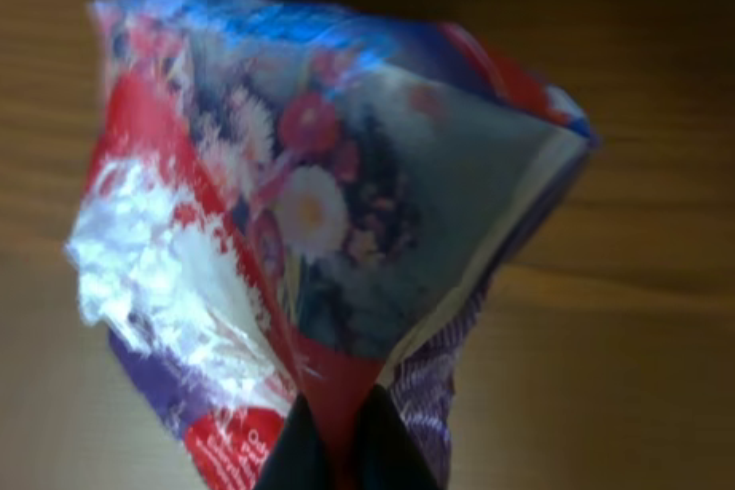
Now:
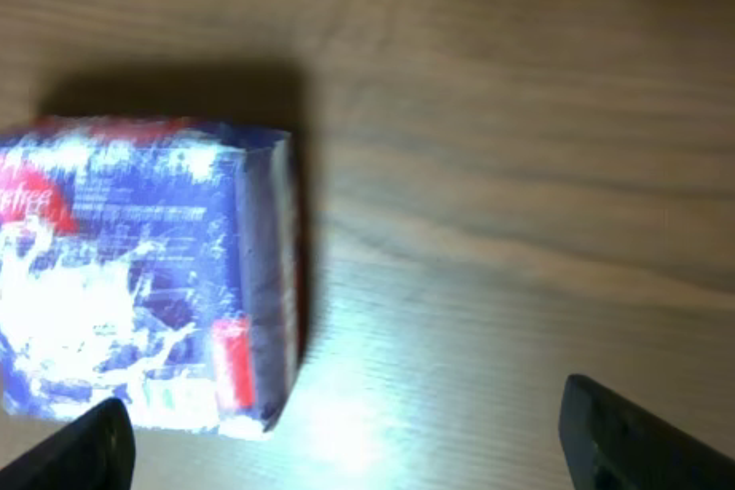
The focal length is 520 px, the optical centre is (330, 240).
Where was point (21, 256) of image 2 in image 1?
moved
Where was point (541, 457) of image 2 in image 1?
[532, 475]
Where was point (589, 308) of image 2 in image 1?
[563, 320]
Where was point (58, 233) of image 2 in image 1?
moved
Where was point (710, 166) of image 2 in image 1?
[653, 178]
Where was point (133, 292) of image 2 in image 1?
moved
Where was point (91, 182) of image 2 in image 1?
moved
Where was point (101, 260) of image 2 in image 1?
moved
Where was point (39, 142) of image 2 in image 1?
moved
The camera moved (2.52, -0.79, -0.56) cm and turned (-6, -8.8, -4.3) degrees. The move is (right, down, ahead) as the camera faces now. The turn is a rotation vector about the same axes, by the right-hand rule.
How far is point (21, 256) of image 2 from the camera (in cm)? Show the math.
Same point in image 1: it moved, so can't triangulate
Depth by eye ≈ 19.7 cm
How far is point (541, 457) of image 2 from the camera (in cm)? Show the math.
Same point in image 1: (532, 475)
Lens distortion: small
With the camera's turn undone = (532, 475) rotated by (6, 8.8, 4.3) degrees = (602, 444)
Disparity in x = 602 - 541 = 61 px
Pixels from centre = 602 - 330 = 272 px
Depth = (focal length · move right - pixels from centre · move ahead) / disparity = (520 · 2.52 - 272 · (-0.56)) / 61 = (1310.4 - (-152.32)) / 61 = 1462.72 / 61 = 24.0 cm
